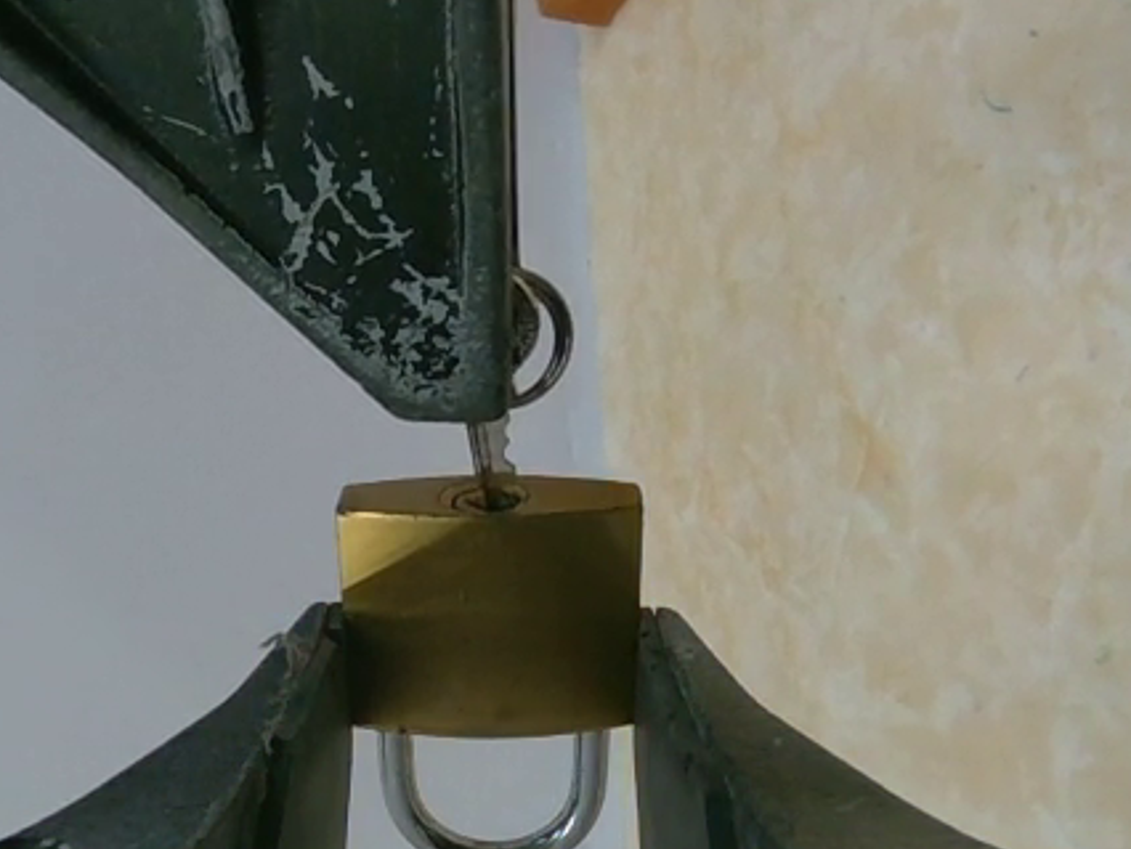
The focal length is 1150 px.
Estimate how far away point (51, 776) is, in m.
0.64
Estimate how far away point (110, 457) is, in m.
0.66
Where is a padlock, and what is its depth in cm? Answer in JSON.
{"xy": [484, 590], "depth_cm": 13.5}
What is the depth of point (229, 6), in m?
0.09
